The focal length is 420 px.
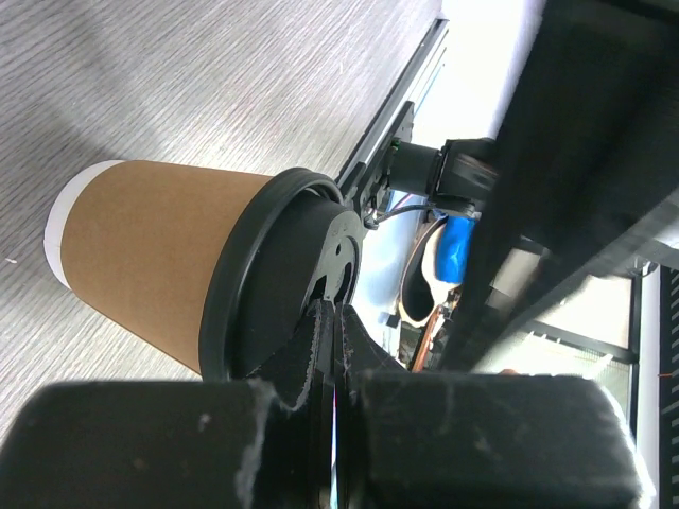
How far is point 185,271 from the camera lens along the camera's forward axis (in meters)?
0.125

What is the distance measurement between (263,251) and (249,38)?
0.163 m

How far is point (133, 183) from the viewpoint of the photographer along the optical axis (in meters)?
0.150

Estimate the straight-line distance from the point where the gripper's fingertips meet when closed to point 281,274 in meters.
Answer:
0.033

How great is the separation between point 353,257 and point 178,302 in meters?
0.071

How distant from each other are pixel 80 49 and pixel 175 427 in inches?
6.49

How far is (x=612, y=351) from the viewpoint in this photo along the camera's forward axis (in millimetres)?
4073

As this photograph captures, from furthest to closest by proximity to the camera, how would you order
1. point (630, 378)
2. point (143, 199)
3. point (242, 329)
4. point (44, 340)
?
point (630, 378) > point (44, 340) > point (143, 199) > point (242, 329)

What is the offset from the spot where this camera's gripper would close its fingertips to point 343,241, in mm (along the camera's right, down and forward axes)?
(4, -24, 2)

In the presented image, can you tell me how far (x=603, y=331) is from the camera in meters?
4.162

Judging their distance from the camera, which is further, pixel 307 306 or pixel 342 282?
pixel 342 282

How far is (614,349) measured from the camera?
4083mm

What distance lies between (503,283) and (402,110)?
47.1 centimetres

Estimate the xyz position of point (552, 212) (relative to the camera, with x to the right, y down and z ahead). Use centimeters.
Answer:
(6.0, -1.2, 11.7)

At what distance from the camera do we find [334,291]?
15.9 centimetres

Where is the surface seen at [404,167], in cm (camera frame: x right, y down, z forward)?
(8.0, -11.2, 52.0)

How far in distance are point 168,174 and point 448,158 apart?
0.407 meters

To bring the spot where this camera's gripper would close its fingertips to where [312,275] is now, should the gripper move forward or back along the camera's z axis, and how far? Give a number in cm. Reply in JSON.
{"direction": "back", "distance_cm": 2.4}

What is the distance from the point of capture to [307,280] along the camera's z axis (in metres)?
0.124

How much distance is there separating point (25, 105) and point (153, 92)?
0.055 meters

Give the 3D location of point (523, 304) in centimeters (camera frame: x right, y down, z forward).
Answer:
(5.5, 1.4, 12.5)

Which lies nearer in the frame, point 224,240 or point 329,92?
point 224,240

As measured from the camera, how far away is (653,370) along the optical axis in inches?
157.56

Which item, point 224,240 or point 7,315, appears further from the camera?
point 7,315

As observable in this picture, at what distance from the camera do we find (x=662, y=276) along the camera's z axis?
14.450ft

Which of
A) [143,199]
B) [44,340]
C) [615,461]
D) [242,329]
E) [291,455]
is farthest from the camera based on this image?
[44,340]

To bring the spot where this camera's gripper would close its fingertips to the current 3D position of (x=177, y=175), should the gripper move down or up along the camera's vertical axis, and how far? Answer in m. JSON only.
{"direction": "up", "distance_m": 0.047}
